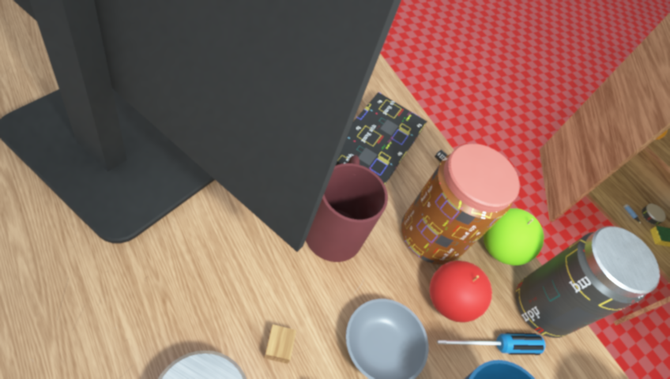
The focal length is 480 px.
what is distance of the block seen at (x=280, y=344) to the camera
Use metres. 0.474 metres.
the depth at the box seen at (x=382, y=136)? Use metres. 0.652 metres.
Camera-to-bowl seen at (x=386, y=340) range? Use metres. 0.514 metres.
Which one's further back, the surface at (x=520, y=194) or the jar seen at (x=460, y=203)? The surface at (x=520, y=194).
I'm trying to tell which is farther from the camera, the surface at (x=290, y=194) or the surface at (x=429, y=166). The surface at (x=429, y=166).
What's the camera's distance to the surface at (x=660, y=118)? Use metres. 1.413 metres.
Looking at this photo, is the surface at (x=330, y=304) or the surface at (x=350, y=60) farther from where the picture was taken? The surface at (x=330, y=304).
